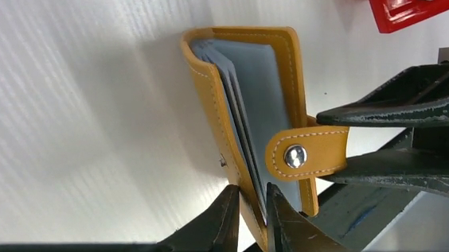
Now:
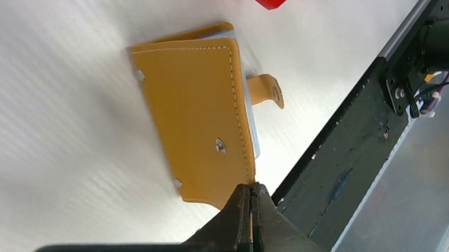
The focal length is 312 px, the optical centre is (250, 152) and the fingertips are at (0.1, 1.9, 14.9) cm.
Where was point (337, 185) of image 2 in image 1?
[359, 216]
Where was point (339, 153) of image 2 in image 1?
[369, 188]
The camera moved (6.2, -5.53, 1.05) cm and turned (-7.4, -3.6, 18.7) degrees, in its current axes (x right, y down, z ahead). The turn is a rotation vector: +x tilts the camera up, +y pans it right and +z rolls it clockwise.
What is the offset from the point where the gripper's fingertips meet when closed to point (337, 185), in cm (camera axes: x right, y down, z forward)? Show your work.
Same point in image 1: (359, 216)
Lens distortion: small
Corrected for the turn = (359, 216) rotated by (7.4, 3.6, -18.7) degrees = (389, 135)
Shift in x = 389 − 337 = 52 px
Pixels from centre = 389 − 250 = 139 px
Depth = (focal length × move right − pixels from centre × move ahead) ÷ shift = (312 × 6.2 − 139 × 1.05) ÷ 52 = (1934.4 − 145.95) ÷ 52 = 1788.45 ÷ 52 = 34.4 cm
Right of the camera = (x − centre x) × depth ÷ focal length = (337 − 250) × 34.4 ÷ 312 = 9.6 cm
Down from the camera = (y − centre y) × depth ÷ focal length = (185 − 152) × 34.4 ÷ 312 = 3.6 cm
Offset = (right, down, depth) − fingertips = (9.6, 3.6, 34.4) − (0.1, 1.9, 14.9) = (9.5, 1.7, 19.5) cm
Is that point where the fingertips would close? no
